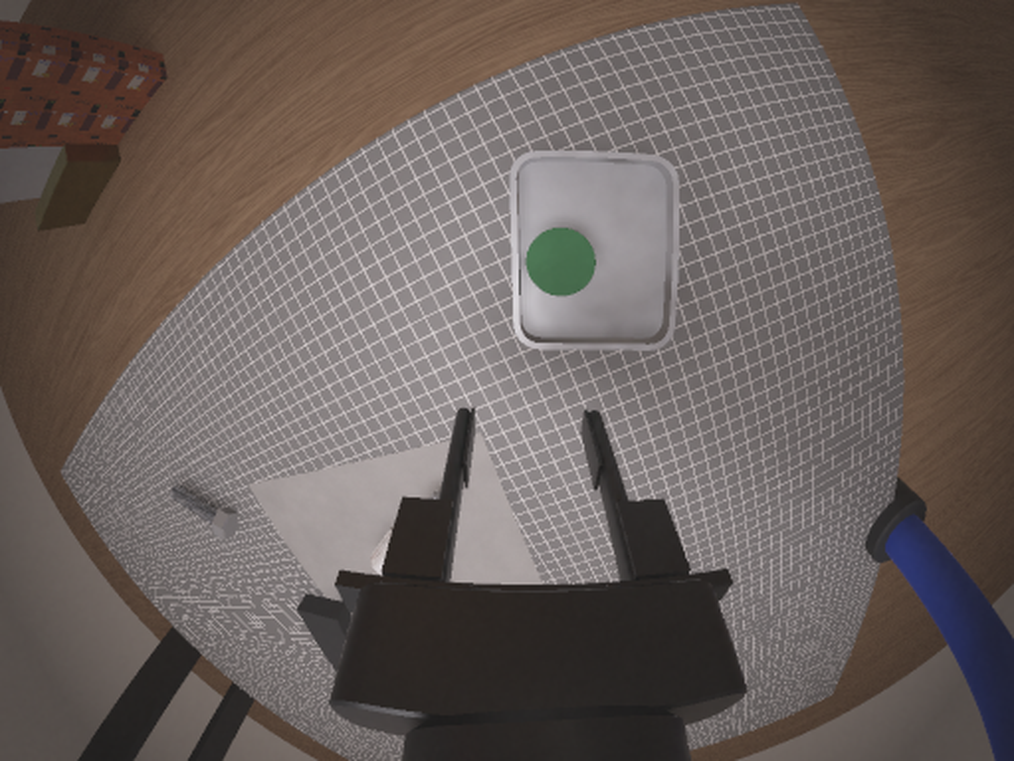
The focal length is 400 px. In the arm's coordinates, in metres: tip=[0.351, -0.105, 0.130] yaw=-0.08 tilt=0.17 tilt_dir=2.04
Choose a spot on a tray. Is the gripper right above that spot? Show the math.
Tray: pixel (620, 238)
Where the gripper would land: (535, 357)
Gap right in the picture: about 0.050 m
Gap up in the picture: about 0.080 m
Picture right, in the arm's axes = (cos(yaw), sin(yaw)) = (cos(-0.08), sin(-0.08)) = (0.997, -0.080)
Picture up, in the arm's axes = (-sin(yaw), cos(yaw)) = (0.080, 0.997)
Move = gap right * picture right + gap up * picture up = 0.050 * (0.997, -0.080) + 0.080 * (0.080, 0.997) = (0.056, 0.076) m
Target = tip + move = (0.351, -0.105) + (0.056, 0.076) = (0.407, -0.029) m
Distance to move = sqrt(0.056^2 + 0.076^2) = 0.094 m
Lined up (within 0.02 m)? 0.094 >= 0.02, so no
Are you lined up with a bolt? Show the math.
Bolt: pixel (206, 510)
Where the gripper would land: (535, 357)
Gap right in the picture: about -0.342 m
Gap up in the picture: about -0.180 m
Picture right, in the arm's axes = (cos(yaw), sin(yaw)) = (cos(-0.08), sin(-0.08)) = (0.997, -0.080)
Picture up, in the arm's axes = (-sin(yaw), cos(yaw)) = (0.080, 0.997)
Move = gap right * picture right + gap up * picture up = -0.342 * (0.997, -0.080) + (-0.180) * (0.080, 0.997) = (-0.355, -0.152) m
Target = tip + move = (0.351, -0.105) + (-0.355, -0.152) = (-0.004, -0.257) m
Distance to move = sqrt((-0.355)^2 + (-0.152)^2) = 0.386 m
Lined up (within 0.02 m)? 0.386 >= 0.02, so no
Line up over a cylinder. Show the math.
Cylinder: pixel (561, 262)
Where the gripper would land: (535, 357)
Gap right in the picture: about 0.013 m
Gap up in the picture: about 0.063 m
Picture right, in the arm's axes = (cos(yaw), sin(yaw)) = (cos(-0.08), sin(-0.08)) = (0.997, -0.080)
Picture up, in the arm's axes = (-sin(yaw), cos(yaw)) = (0.080, 0.997)
Move = gap right * picture right + gap up * picture up = 0.013 * (0.997, -0.080) + 0.063 * (0.080, 0.997) = (0.018, 0.062) m
Target = tip + move = (0.351, -0.105) + (0.018, 0.062) = (0.369, -0.043) m
Distance to move = sqrt(0.018^2 + 0.062^2) = 0.065 m
Lined up already (within 0.02 m)? 0.065 >= 0.02, so no
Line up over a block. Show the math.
Block: pixel (325, 625)
Where the gripper would land: (535, 357)
Gap right in the picture: about -0.215 m
Gap up in the picture: about -0.312 m
Picture right, in the arm's axes = (cos(yaw), sin(yaw)) = (cos(-0.08), sin(-0.08)) = (0.997, -0.080)
Picture up, in the arm's axes = (-sin(yaw), cos(yaw)) = (0.080, 0.997)
Move = gap right * picture right + gap up * picture up = -0.215 * (0.997, -0.080) + (-0.312) * (0.080, 0.997) = (-0.239, -0.294) m
Target = tip + move = (0.351, -0.105) + (-0.239, -0.294) = (0.112, -0.399) m
Distance to move = sqrt((-0.239)^2 + (-0.294)^2) = 0.379 m
Lined up already (within 0.02 m)? 0.379 >= 0.02, so no
